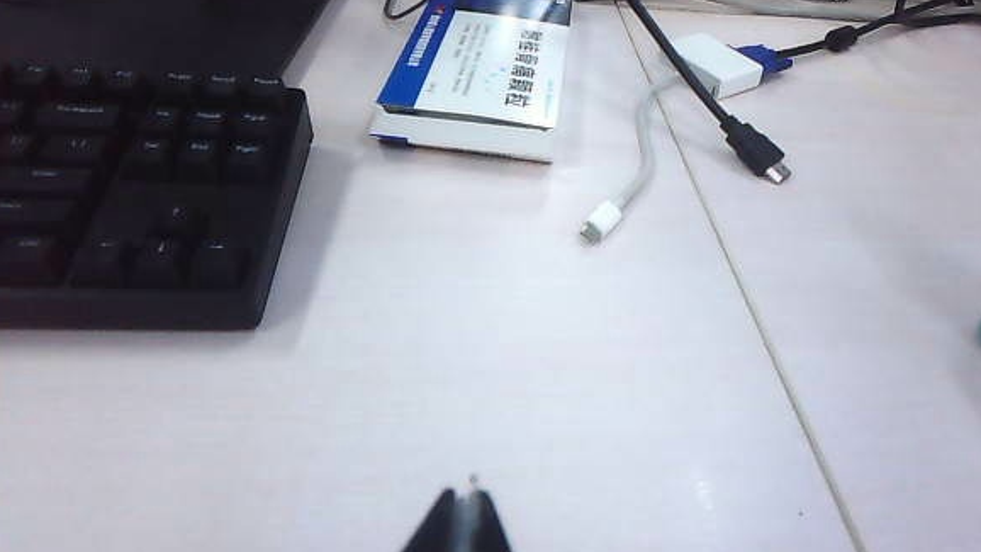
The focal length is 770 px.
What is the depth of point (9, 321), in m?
0.27
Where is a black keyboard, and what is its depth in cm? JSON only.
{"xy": [129, 199], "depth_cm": 29.6}
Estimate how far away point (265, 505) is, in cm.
24.0
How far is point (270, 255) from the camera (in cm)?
30.6
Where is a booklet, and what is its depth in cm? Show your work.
Location: (474, 73)
Edge pixels: (398, 57), (562, 81)
Size in pixels = √((562 − 398)² + (81 − 57)²) = 166 px
Physical size ≈ 9.7 cm
Depth = focal length × physical size / size in pixels = 770 × 9.7 / 166 = 45.0 cm
